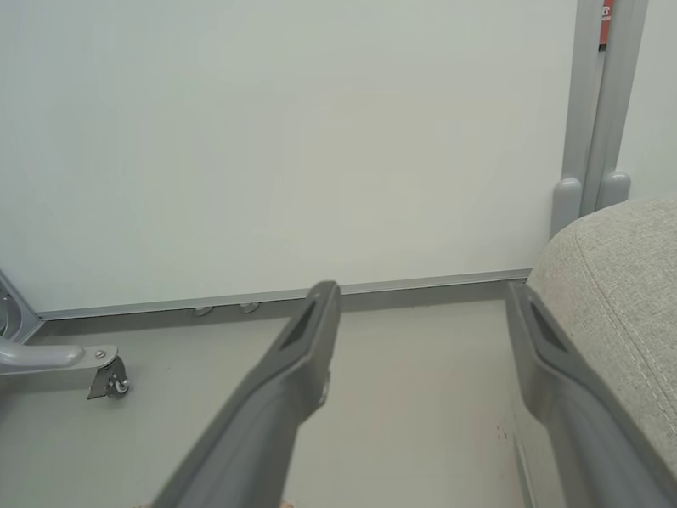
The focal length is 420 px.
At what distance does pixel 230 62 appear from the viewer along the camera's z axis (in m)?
0.536

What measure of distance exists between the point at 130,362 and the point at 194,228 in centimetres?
29.4

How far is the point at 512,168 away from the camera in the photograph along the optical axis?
554 mm

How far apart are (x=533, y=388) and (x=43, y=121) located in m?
0.718

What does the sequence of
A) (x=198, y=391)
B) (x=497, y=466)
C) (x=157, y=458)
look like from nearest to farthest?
(x=497, y=466) → (x=157, y=458) → (x=198, y=391)

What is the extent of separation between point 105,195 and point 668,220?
2.314 ft

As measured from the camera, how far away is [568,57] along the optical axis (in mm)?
467

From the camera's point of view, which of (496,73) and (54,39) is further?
(54,39)

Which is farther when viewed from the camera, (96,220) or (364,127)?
(96,220)

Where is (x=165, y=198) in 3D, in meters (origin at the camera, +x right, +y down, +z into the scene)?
(-0.251, -0.082, 0.661)

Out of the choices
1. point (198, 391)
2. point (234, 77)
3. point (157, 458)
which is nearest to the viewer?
point (234, 77)

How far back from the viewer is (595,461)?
0.192 ft

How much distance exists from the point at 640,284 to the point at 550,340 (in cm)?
20.2

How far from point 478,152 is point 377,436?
1.334 feet

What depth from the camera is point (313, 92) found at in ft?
1.770

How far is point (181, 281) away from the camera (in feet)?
2.463

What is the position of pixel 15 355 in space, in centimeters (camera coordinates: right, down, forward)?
(-49.8, 15.8, 71.7)

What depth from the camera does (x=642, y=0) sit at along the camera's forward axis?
1.386ft

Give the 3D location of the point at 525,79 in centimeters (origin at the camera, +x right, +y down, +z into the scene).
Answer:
(23.0, -21.7, 48.9)

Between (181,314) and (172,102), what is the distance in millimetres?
444

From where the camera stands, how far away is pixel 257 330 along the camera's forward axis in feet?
2.581

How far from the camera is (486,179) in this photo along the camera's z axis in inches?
22.37

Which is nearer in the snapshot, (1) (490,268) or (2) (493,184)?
(2) (493,184)
